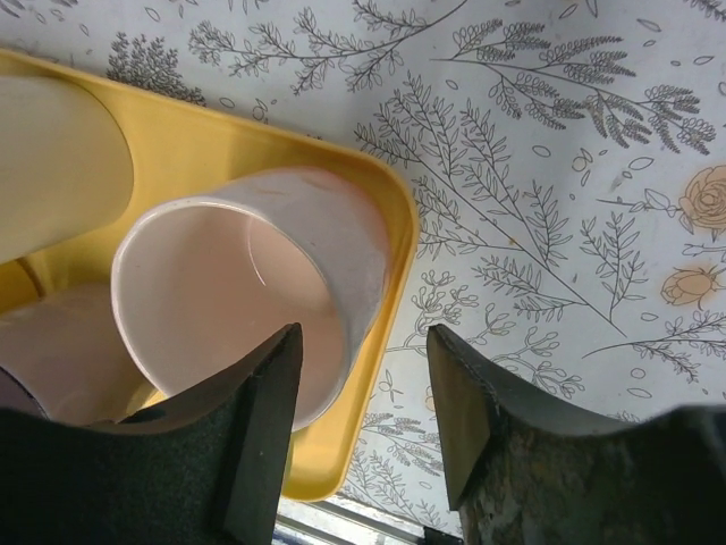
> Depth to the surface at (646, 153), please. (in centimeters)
It's roughly 17.9 centimeters from the lens.
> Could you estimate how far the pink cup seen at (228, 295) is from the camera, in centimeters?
About 20.2 centimeters from the camera.
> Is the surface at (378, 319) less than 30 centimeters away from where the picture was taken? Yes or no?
yes
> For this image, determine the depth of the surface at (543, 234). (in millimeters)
About 200 millimeters from the camera.
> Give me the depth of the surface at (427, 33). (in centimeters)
18.2 centimeters from the camera.
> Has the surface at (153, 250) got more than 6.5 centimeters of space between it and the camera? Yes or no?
yes
